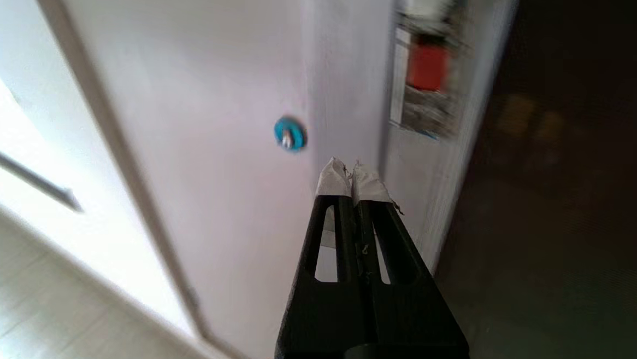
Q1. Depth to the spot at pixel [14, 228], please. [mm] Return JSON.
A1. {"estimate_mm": 1616}

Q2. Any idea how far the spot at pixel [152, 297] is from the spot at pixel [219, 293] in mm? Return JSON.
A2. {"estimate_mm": 434}

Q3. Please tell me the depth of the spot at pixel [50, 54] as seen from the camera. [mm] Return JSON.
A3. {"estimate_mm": 599}

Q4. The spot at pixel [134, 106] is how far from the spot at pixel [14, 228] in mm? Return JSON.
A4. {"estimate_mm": 1570}

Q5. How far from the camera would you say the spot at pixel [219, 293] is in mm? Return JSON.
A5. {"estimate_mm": 858}

